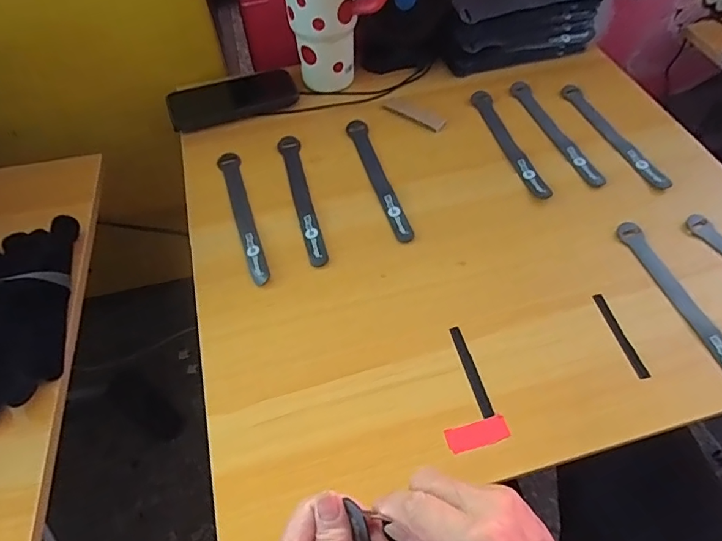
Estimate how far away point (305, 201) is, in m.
0.54
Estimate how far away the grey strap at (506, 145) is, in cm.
58.0
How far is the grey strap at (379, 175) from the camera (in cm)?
55.2
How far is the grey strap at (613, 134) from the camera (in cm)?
58.1
